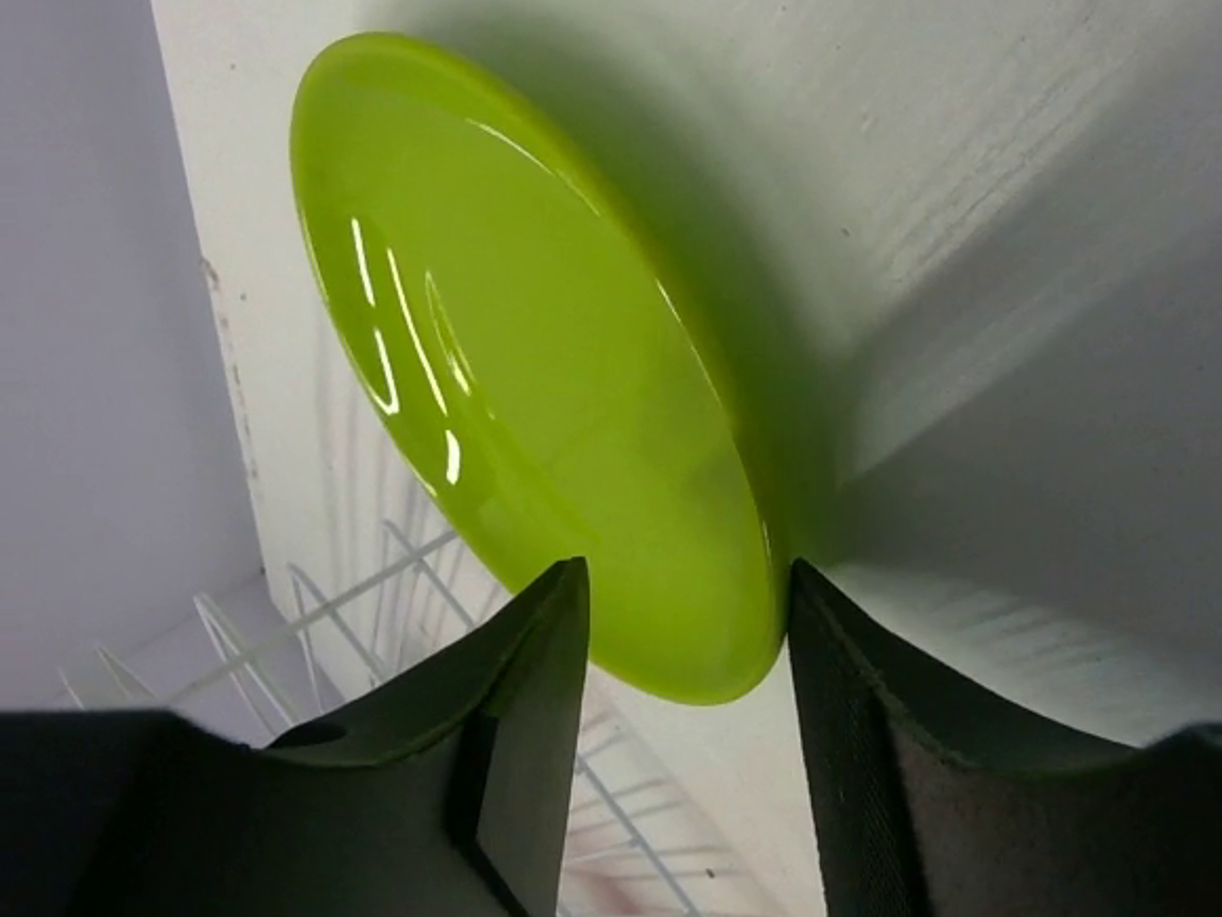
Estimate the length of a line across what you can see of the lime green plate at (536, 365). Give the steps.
Real size ~ 14.6 cm
Edges: (326, 52), (756, 682)
Size in the image = sqrt((756 - 326)**2 + (682 - 52)**2) = 763 px
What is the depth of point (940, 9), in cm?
8.9
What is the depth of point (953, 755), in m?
0.061
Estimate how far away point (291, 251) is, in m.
0.275
